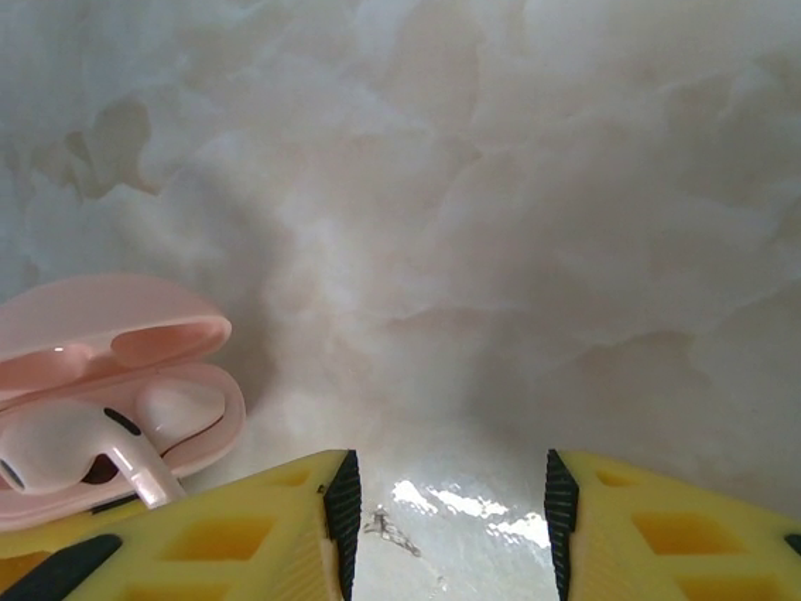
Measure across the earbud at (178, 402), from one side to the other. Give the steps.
Physical size ≈ 1.3 cm
Edges: (165, 379), (196, 435)
Size in the image = √((196 − 165)² + (435 − 379)²) = 64 px
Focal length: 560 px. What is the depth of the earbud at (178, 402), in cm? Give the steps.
Depth = focal length × physical size / size in the image = 560 × 1.3 / 64 = 11.4 cm
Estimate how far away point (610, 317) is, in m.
0.095
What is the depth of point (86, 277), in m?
0.107
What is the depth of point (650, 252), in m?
0.092
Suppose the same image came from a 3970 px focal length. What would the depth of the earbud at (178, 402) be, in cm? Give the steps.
Depth = focal length × physical size / size in the image = 3970 × 1.3 / 64 = 80.6 cm
